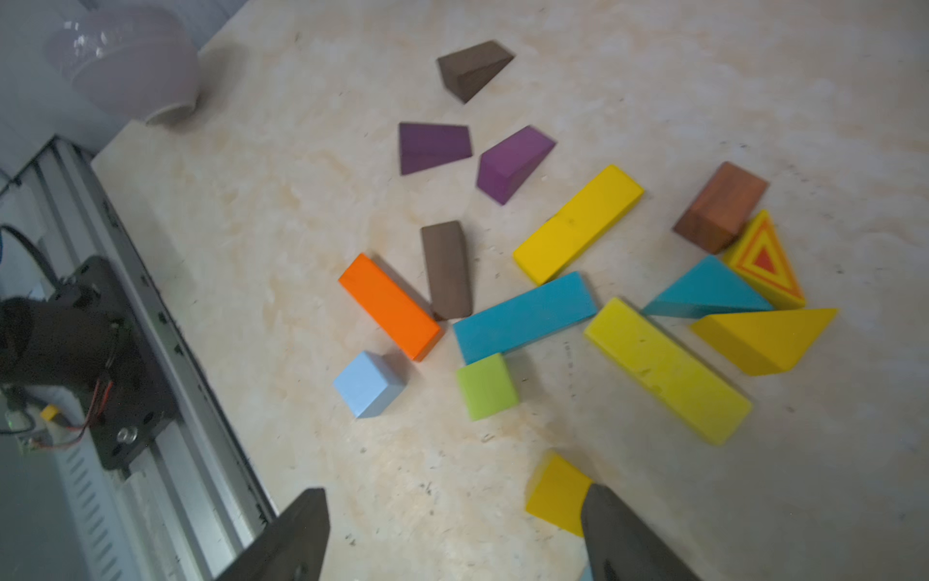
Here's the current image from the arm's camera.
1. How far apart are the fingertips and the green cube?
9.7 centimeters
2. Q: lateral offset of the yellow block from the end effector's fingertips.
4.9 centimeters right
3. I'm the arm. In my wrist camera, how far is the yellow block above or below where I'm pointing?
6.3 centimeters down
4. what's the forward distance to the yellow block from the fingertips along the gripper's pointing direction
4.5 centimeters
